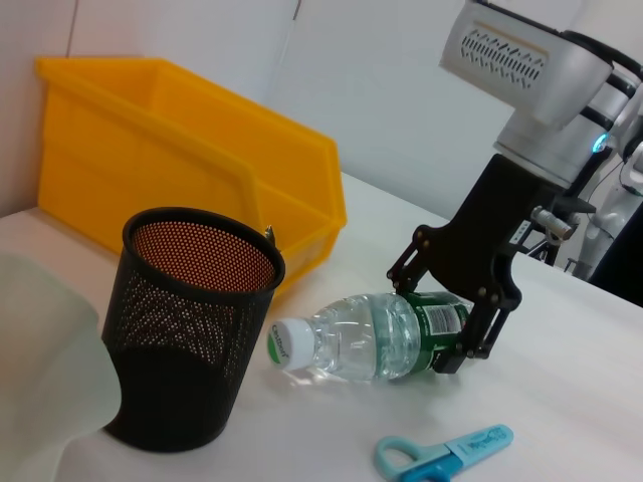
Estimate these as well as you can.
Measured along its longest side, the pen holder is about five inches.
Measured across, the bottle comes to two inches.
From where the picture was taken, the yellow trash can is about sixteen inches away.
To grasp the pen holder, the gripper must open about three inches.
